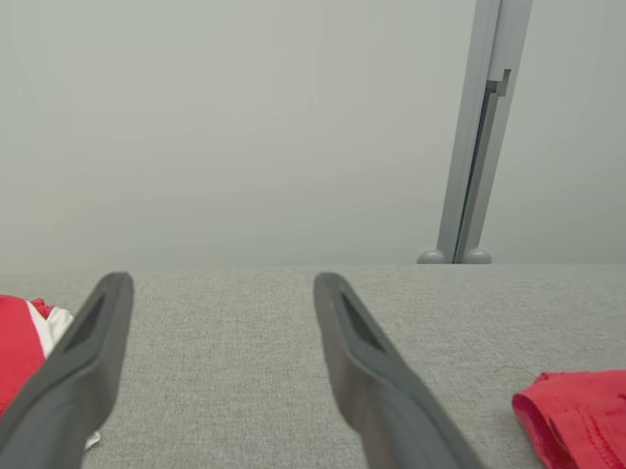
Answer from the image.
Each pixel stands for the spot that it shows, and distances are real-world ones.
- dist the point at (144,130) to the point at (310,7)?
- 0.273 m.
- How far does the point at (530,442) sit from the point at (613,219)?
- 0.627 m.
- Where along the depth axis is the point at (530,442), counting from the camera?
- 0.253 m.
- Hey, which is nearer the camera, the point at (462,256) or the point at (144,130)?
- The point at (144,130).
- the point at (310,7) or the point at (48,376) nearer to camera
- The point at (48,376).
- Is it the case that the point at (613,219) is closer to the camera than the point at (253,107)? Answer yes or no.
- No.
